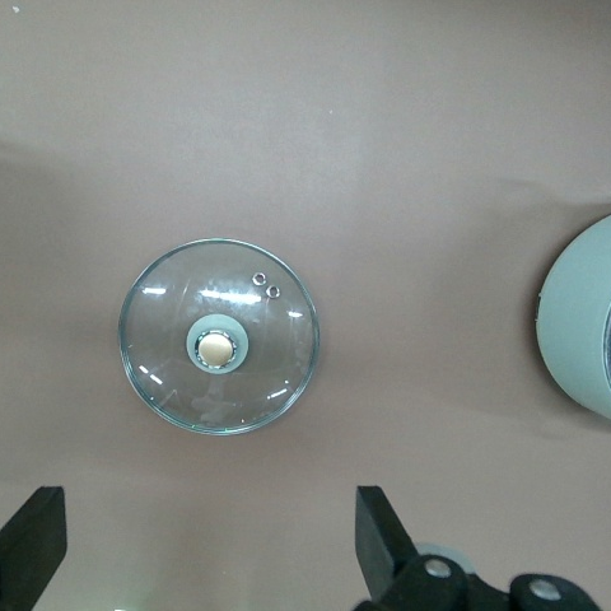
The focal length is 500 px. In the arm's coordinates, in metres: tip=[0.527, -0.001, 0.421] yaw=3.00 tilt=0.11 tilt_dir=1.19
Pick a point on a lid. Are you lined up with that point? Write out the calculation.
Lid: at (220, 336)
Going straight down, the gripper lands at: (244, 292)
Offset right in the image ≈ -0.025 m
Offset up in the image ≈ -0.040 m
Image right, in the arm's axes = (cos(yaw), sin(yaw)) = (cos(3.00), sin(3.00)) = (-0.990, 0.141)
Image up, in the arm's axes = (-sin(yaw), cos(yaw)) = (-0.141, -0.990)
Move = offset right * image right + offset up * image up = -0.025 * (-0.990, 0.141) + (-0.040) * (-0.141, -0.990) = (0.030, 0.036) m
Target = tip + move = (0.527, -0.001) + (0.030, 0.036) = (0.557, 0.035) m
Distance to move = sqrt(0.030^2 + 0.036^2) = 0.047 m
Lined up (within 0.02 m)? 0.047 >= 0.02, so no
